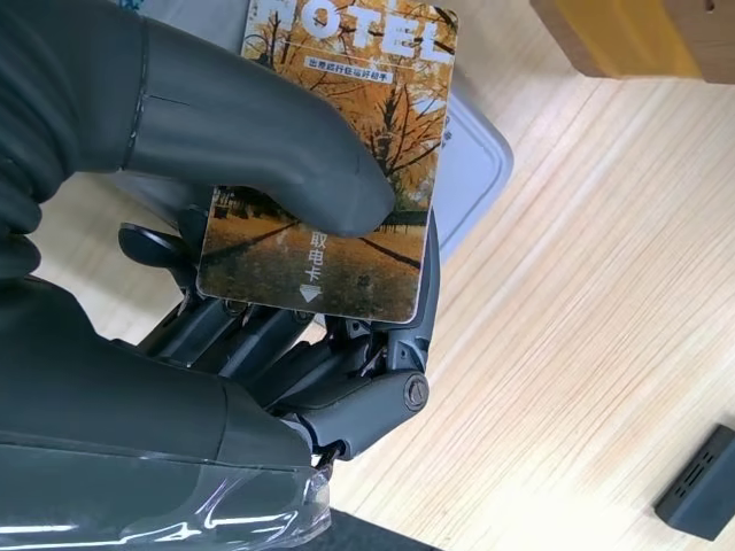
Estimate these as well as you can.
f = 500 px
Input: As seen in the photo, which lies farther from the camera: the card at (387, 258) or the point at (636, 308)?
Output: The point at (636, 308)
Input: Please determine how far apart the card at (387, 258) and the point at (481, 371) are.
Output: Approximately 14.2 centimeters
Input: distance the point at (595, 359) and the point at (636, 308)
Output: Approximately 3.6 centimeters
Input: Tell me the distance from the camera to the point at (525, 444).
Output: Approximately 27.5 centimeters
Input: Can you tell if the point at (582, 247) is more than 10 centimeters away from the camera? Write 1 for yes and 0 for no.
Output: 1
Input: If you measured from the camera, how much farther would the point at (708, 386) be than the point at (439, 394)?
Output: Approximately 6.2 centimeters
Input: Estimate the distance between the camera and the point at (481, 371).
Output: Approximately 25.0 centimeters
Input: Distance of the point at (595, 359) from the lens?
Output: Approximately 27.1 centimeters
